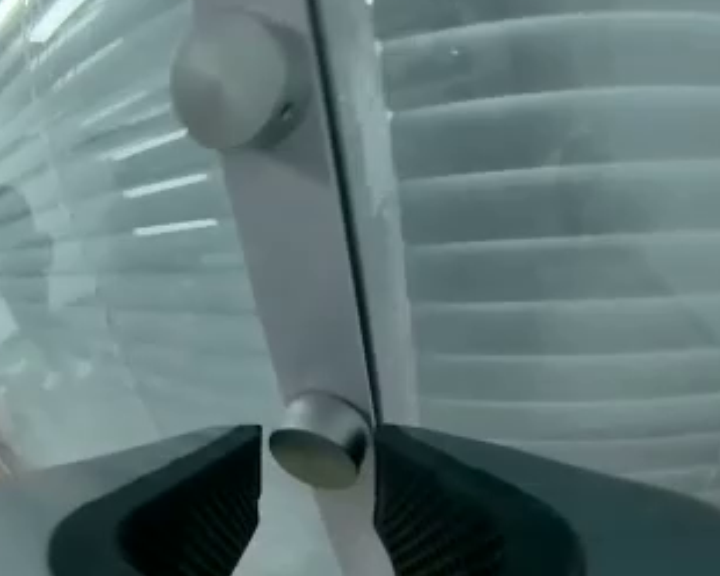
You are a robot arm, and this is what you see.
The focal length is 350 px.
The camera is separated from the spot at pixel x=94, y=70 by 12.6 cm.
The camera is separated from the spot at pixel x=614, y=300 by 10.7 cm.
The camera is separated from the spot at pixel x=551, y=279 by 11.1 cm.
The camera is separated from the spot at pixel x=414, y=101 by 9.8 cm.
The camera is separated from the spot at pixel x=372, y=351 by 10.9 cm.
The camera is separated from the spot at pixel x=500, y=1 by 7.9 cm.
